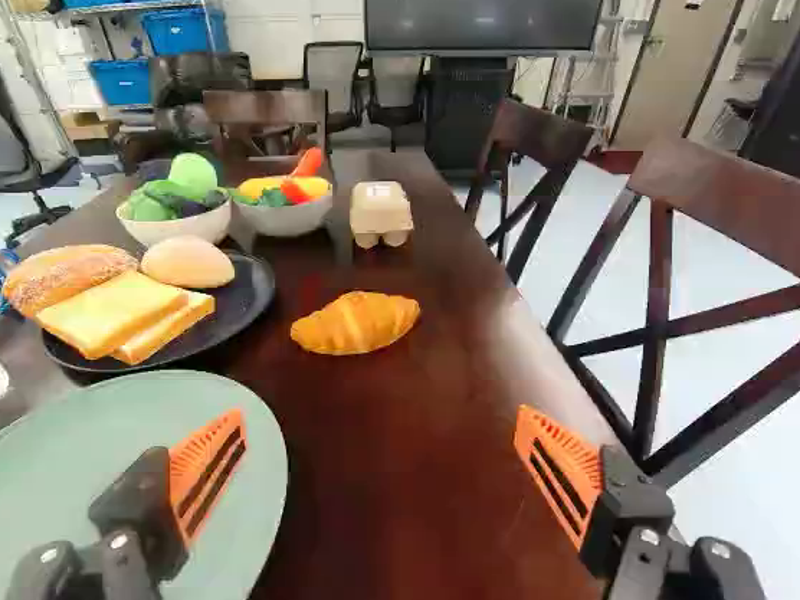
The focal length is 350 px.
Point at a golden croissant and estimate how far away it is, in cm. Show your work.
Position in the image: (358, 323)
Opposite edges: (291, 328), (416, 317)
Apparent size = √((416 - 291)² + (328 - 317)²) = 125 px
Physical size ≈ 13.3 cm
Depth = focal length × physical size / apparent size = 350 × 13.3 / 125 = 37.2 cm
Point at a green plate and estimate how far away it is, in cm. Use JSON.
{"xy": [19, 495], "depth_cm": 23.6}
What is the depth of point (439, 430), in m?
0.285
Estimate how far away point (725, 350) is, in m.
1.352
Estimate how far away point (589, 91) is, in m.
3.390
